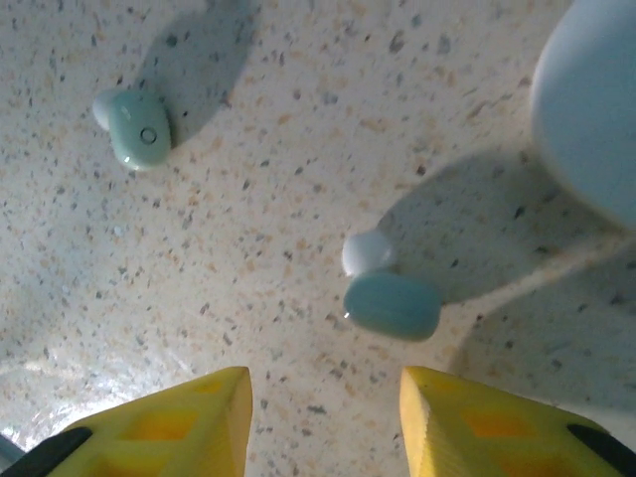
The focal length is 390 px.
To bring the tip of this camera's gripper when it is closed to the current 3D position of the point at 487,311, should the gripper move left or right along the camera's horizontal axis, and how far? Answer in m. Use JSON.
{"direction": "right", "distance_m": 0.036}

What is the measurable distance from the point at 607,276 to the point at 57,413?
8.03 inches

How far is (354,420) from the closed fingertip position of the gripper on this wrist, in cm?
2.0

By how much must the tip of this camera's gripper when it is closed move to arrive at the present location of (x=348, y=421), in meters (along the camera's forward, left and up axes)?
(0.013, -0.007, -0.014)

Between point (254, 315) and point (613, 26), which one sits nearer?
point (613, 26)

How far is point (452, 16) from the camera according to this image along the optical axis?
77mm

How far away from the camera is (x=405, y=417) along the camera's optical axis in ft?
0.29

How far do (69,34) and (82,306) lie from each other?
0.09 metres

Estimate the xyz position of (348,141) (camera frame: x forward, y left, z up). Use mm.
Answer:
(91, -7, 24)

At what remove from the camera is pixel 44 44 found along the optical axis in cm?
12.6

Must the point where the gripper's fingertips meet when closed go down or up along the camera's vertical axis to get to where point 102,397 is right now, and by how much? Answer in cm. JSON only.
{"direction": "down", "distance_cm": 2.6}

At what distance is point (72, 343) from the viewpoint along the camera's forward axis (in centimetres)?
15.2

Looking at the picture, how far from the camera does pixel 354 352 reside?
0.331ft

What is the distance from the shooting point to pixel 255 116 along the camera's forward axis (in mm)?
100

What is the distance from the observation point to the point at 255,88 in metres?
0.10

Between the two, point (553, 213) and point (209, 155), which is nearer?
point (553, 213)

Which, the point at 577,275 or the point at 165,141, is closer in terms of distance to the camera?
the point at 577,275

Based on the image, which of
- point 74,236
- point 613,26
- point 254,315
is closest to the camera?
point 613,26

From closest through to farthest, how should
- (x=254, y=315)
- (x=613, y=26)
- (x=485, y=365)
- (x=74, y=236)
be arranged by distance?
(x=613, y=26), (x=485, y=365), (x=254, y=315), (x=74, y=236)

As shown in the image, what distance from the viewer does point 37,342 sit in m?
0.16

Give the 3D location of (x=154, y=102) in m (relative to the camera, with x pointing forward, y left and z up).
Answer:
(0.105, 0.045, 0.038)

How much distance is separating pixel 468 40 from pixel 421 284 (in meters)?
0.05

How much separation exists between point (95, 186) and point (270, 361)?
0.270 ft

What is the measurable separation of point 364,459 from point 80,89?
0.14 meters

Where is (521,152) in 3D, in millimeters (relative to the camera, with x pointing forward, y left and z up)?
(77, -40, 18)

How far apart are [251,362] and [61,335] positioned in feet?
0.30

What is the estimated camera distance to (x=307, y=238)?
0.10m
